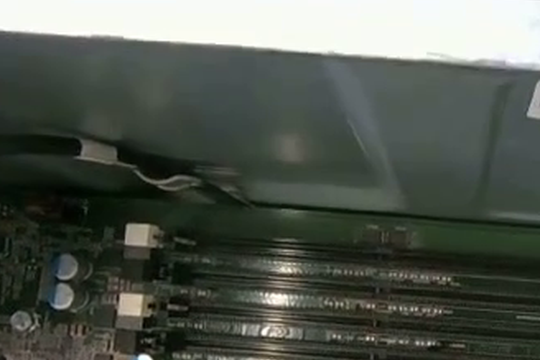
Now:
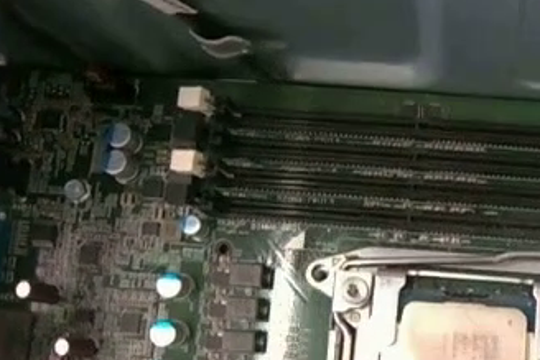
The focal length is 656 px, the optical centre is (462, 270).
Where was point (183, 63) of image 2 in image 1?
[132, 187]
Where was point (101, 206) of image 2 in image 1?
[50, 336]
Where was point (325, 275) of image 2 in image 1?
out of view
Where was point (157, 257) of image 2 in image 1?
out of view
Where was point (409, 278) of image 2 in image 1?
out of view
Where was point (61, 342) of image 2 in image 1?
out of view
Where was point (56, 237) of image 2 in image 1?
out of view
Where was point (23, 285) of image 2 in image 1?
out of view
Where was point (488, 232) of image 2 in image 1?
out of view
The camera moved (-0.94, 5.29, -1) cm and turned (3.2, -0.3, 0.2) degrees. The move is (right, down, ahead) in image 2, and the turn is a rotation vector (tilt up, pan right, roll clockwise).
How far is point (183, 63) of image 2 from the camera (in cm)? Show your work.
Same point in image 1: (132, 187)
Lens distortion: small
With the camera's turn undone = (132, 187) rotated by (-3.2, 0.3, -0.2) degrees = (138, 225)
Disparity in y = 225 − 63 = 162 px
Pixels from centre = 225 − 270 = -45 px
Depth = (focal length × move down − pixels from centre × move ahead) ÷ disparity = (656 × 5.29 − (-45) × (-1)) ÷ 162 = (3470.24 − 45) ÷ 162 = 3425.24 ÷ 162 = 21.1 cm
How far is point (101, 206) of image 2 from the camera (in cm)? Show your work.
Same point in image 1: (50, 336)
Lens distortion: small
With the camera's turn undone = (50, 336) rotated by (-3.2, 0.3, -0.2) degrees = (52, 374)
Disparity in y = 374 − 206 = 168 px
Pixels from centre = 374 − 270 = 104 px
Depth = (focal length × move down − pixels from centre × move ahead) ÷ disparity = (656 × 5.29 − 104 × (-1)) ÷ 168 = (3470.24 − (-104)) ÷ 168 = 3574.24 ÷ 168 = 21.3 cm
